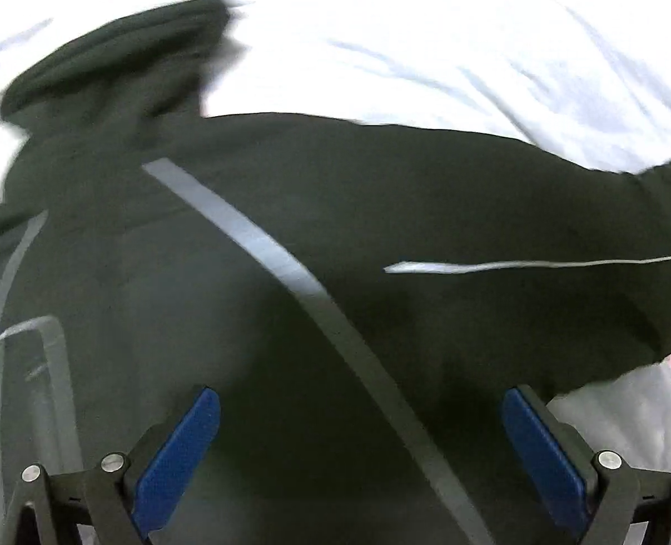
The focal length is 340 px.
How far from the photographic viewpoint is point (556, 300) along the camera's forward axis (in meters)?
0.23

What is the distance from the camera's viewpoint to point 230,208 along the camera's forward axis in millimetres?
241

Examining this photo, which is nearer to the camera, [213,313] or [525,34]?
[213,313]

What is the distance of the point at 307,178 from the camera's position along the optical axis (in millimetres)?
259

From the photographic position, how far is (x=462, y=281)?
0.758 ft

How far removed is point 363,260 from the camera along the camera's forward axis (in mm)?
233

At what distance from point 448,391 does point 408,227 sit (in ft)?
0.40

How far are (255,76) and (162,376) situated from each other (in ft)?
1.01

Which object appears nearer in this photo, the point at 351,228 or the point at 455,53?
the point at 351,228

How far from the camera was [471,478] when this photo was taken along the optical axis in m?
0.17

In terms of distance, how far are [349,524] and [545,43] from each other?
0.58 meters

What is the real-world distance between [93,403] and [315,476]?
155 mm

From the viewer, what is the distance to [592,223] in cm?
25.7

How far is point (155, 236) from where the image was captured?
0.23 meters

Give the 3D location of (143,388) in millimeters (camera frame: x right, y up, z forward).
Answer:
(-124, -72, 183)

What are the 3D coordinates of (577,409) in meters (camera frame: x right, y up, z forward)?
(0.187, -0.108, 0.201)

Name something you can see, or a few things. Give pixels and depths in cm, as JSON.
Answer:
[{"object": "pale blue blanket", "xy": [511, 59], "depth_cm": 35.2}, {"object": "black jacket", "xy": [272, 265], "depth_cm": 22.5}]
